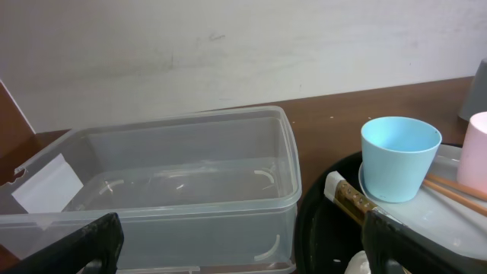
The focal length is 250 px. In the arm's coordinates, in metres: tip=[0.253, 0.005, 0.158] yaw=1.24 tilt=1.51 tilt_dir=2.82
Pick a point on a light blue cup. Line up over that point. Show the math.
Light blue cup: pixel (401, 140)
Spot straight below the gripper: below the image
Offset right in the image ~ 0.183 m
Offset up in the image ~ 0.195 m
Image right, in the arm's axes = (cos(yaw), sin(yaw)) = (cos(1.24), sin(1.24)) = (0.325, 0.946)
Image up, in the arm's axes = (-sin(yaw), cos(yaw)) = (-0.946, 0.325)
Move = offset right * image right + offset up * image up = 0.183 * (0.325, 0.946) + 0.195 * (-0.946, 0.325) = (-0.125, 0.236) m
Goal = tip + move = (0.253, 0.005) + (-0.125, 0.236) = (0.128, 0.241) m
Length of the move = sqrt((-0.125)**2 + 0.236**2) = 0.267 m
Lined up already (within 0.02 m)? 0.267 >= 0.02, so no
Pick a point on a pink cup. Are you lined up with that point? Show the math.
Pink cup: pixel (472, 167)
Spot straight below the gripper: below the image
Offset right in the image ~ 0.245 m
Offset up in the image ~ 0.156 m
Image right, in the arm's axes = (cos(yaw), sin(yaw)) = (cos(1.24), sin(1.24)) = (0.325, 0.946)
Image up, in the arm's axes = (-sin(yaw), cos(yaw)) = (-0.946, 0.325)
Move = offset right * image right + offset up * image up = 0.245 * (0.325, 0.946) + 0.156 * (-0.946, 0.325) = (-0.068, 0.282) m
Goal = tip + move = (0.253, 0.005) + (-0.068, 0.282) = (0.185, 0.287) m
Length of the move = sqrt((-0.068)**2 + 0.282**2) = 0.290 m
Lined up (within 0.02 m)? 0.290 >= 0.02, so no
